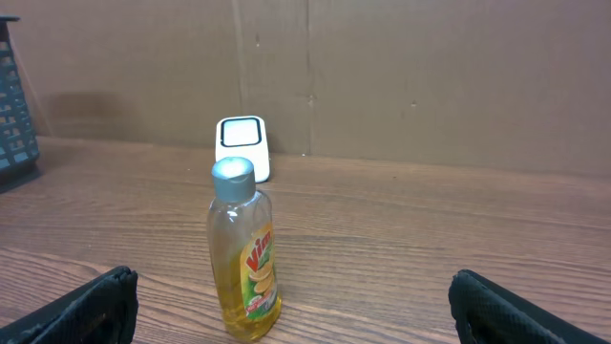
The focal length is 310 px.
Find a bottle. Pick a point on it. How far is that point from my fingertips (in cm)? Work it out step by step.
Where the fingertips would meet: at (302, 284), depth ≈ 9.5 cm
Bottle: at (241, 232), depth ≈ 23.4 cm
Forward = object depth − fingertip depth = 23.4 − 9.5 = 13.9 cm
Right of the fingertips ≈ -4.6 cm
Down from the fingertips ≈ 1.2 cm
Straight-line distance = √(forward² + right² + down²) = √(13.9² + (-4.6)² + 1.2²) = 14.7 cm
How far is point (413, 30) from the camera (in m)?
0.513
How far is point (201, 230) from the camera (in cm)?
42.7
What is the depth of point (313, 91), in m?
0.600
